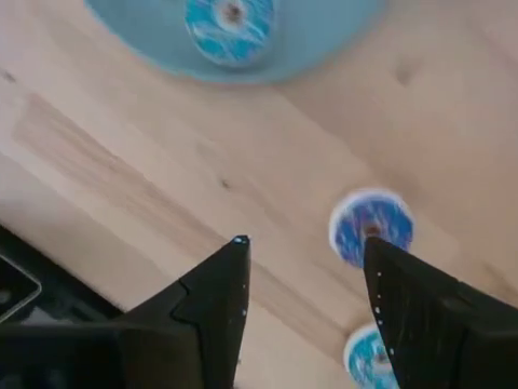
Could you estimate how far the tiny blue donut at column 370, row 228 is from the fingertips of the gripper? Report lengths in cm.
Roughly 9.9 centimetres.
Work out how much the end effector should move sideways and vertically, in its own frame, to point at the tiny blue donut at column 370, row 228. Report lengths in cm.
4.1 centimetres right; 3.3 centimetres down.
